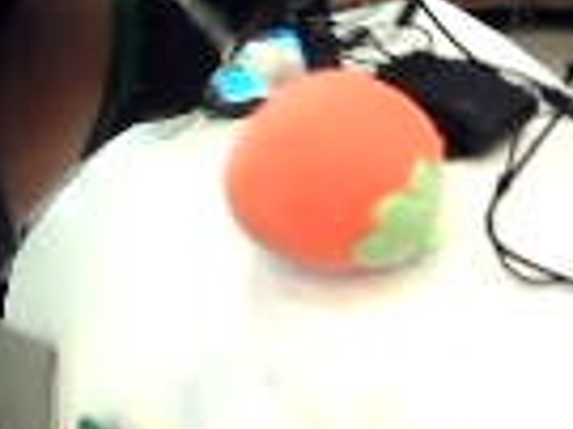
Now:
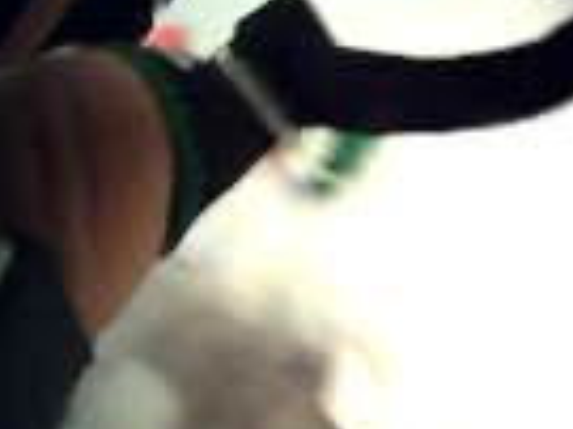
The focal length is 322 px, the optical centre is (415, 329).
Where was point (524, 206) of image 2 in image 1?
out of view
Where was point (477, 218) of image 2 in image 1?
out of view
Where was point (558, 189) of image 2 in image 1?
out of view
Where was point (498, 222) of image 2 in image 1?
out of view
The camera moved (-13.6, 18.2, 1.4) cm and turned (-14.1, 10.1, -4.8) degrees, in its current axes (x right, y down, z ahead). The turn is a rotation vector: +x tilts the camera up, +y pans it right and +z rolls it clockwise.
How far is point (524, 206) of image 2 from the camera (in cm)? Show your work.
Same point in image 1: out of view, so can't triangulate
Estimated depth ≈ 16.1 cm
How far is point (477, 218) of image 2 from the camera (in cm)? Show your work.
Same point in image 1: out of view, so can't triangulate
Estimated depth ≈ 15.5 cm
